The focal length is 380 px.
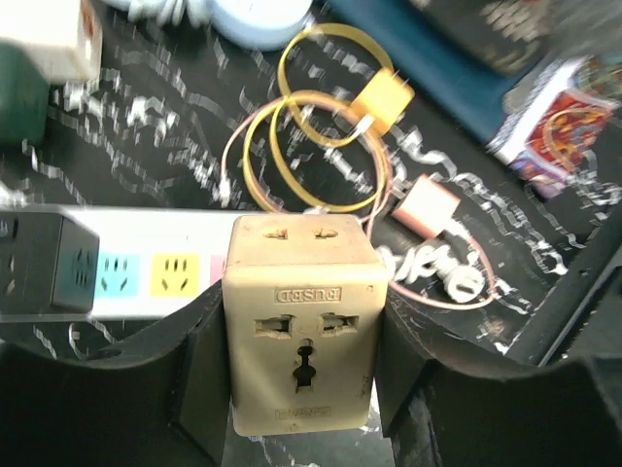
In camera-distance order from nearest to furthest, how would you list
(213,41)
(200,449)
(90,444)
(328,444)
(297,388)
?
(90,444) → (200,449) → (297,388) → (328,444) → (213,41)

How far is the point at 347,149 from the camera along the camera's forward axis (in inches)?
14.30

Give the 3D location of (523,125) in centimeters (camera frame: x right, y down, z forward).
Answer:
(22.6, -12.0, 40.2)

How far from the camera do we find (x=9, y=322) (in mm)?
278

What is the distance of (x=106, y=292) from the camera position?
26.7cm

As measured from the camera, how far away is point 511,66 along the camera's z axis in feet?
1.295

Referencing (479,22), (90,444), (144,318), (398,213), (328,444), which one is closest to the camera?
(90,444)

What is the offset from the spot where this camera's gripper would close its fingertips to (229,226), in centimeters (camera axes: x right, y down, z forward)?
(-6.2, -2.8, 14.5)

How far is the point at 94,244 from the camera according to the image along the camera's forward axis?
0.868ft

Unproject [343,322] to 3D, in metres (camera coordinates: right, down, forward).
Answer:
(0.009, 0.025, 0.113)

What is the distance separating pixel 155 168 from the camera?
0.326 metres

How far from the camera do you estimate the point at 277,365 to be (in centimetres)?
11.3

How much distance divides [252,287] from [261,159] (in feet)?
0.852

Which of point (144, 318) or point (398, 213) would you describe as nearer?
point (144, 318)

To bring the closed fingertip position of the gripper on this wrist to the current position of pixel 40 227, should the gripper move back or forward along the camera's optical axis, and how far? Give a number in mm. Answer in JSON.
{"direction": "forward", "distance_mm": 66}

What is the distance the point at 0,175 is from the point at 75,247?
5.40 inches

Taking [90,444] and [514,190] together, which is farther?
[514,190]

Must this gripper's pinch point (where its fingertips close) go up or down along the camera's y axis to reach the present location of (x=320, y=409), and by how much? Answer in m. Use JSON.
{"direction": "down", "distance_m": 0.036}

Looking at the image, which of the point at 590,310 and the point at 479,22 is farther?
the point at 479,22

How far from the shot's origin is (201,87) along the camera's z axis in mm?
353

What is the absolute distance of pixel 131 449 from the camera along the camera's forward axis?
62 millimetres

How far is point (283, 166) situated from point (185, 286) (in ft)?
0.448

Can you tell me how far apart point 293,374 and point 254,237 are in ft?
0.145

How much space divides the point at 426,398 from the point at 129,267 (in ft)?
0.815

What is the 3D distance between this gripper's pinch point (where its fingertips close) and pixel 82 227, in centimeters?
17.7

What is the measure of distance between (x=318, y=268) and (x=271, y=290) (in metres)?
0.014

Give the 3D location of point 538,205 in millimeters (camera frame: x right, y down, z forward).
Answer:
(233, -32, 387)
